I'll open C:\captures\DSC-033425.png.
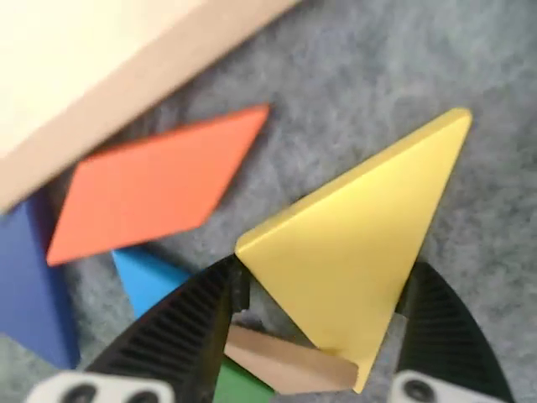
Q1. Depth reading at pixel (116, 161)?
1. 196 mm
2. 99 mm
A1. 2

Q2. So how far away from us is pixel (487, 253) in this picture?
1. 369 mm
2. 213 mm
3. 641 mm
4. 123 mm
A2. 4

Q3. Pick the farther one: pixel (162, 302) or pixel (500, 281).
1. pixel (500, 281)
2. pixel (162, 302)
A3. 1

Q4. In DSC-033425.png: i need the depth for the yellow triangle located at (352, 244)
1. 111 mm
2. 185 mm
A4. 1

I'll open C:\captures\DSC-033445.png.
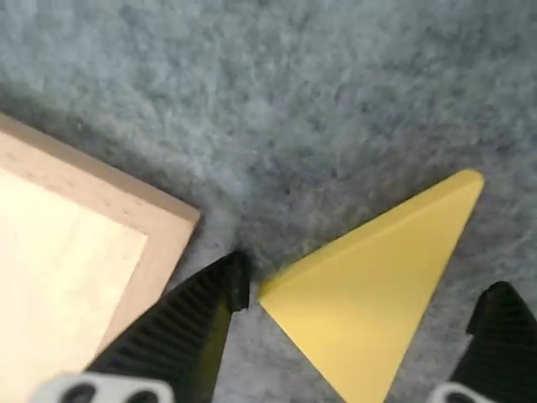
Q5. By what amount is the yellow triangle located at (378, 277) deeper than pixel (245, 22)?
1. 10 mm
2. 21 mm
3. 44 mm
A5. 2

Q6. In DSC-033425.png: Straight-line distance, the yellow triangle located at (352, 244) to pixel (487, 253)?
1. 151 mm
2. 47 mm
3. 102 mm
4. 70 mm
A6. 2

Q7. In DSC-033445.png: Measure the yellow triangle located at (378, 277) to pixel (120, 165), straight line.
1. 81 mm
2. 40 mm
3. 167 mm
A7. 1

